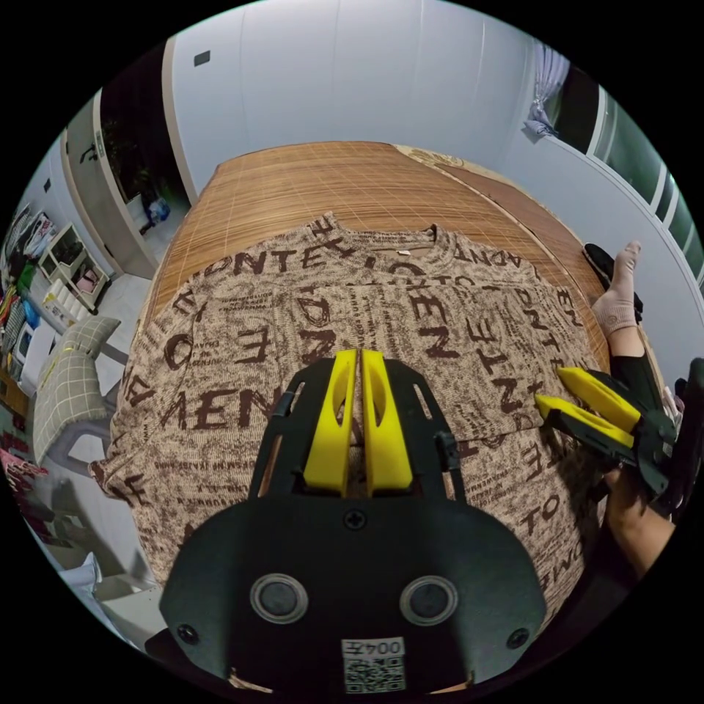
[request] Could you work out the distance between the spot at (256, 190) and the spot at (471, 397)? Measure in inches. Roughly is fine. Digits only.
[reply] 24
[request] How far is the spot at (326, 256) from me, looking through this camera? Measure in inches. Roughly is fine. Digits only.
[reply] 10
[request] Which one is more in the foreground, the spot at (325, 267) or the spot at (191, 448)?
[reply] spot at (191, 448)
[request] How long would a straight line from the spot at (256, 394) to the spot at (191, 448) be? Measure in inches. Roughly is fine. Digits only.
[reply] 3
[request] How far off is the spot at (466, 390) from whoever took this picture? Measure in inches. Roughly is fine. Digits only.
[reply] 7
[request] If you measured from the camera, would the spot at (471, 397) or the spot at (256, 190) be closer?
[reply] spot at (471, 397)
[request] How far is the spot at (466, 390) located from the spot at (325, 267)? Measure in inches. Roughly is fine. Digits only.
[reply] 8
